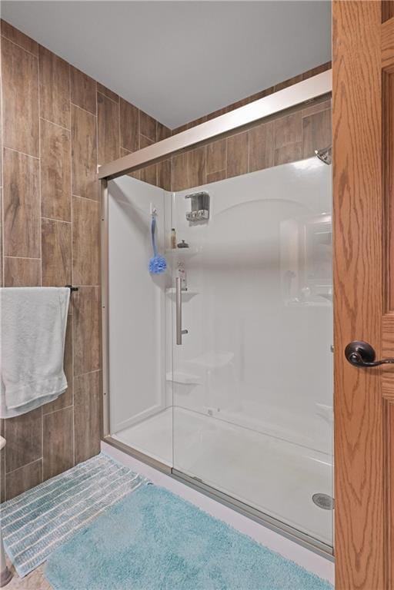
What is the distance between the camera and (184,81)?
74.7 inches

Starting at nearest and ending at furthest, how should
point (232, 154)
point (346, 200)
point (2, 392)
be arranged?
point (346, 200)
point (2, 392)
point (232, 154)

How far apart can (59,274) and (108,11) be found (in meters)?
1.31

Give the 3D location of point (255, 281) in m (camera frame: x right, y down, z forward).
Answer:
(0.39, -0.09, 1.98)

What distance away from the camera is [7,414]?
1.39 m

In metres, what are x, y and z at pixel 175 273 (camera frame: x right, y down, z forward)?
(-0.15, -0.16, 2.12)

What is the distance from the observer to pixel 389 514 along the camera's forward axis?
2.39 feet

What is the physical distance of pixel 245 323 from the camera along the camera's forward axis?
202cm

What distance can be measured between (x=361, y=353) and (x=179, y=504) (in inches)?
47.8

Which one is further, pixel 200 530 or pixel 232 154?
pixel 232 154

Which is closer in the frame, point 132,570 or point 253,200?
point 132,570

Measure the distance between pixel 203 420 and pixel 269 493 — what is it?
2.20 ft

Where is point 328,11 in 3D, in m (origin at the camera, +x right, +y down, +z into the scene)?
(0.63, -1.36, 1.42)

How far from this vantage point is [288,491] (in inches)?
55.8

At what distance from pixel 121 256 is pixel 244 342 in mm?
1027

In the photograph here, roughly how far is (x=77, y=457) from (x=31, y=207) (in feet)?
4.79

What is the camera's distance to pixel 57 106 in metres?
1.66

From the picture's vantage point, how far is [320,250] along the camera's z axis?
1729mm

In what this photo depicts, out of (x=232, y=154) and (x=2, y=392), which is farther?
(x=232, y=154)

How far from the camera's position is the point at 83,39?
1563 millimetres

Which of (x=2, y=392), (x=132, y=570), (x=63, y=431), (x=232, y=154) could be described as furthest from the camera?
(x=232, y=154)

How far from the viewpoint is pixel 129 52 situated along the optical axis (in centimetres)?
166

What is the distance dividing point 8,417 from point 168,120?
7.39 ft
